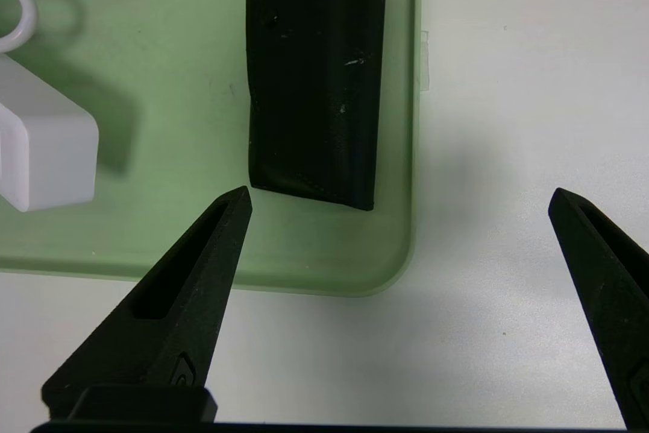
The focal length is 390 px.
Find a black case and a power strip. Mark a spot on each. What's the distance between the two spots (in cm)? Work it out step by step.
Black case: at (315, 37), depth ~ 17.4 cm
Power strip: at (37, 132), depth ~ 17.8 cm
Difference across the image ~ 13.5 cm
Depth difference = 17.8 - 17.4 = 0.4 cm
Distance = sqrt(difference across the image**2 + depth difference**2) = sqrt(13.5**2 + 0.4**2) = 13.5 cm
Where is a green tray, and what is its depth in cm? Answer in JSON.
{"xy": [141, 56], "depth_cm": 23.5}
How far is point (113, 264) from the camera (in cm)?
25.3
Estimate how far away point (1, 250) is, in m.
0.271
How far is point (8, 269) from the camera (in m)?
0.266
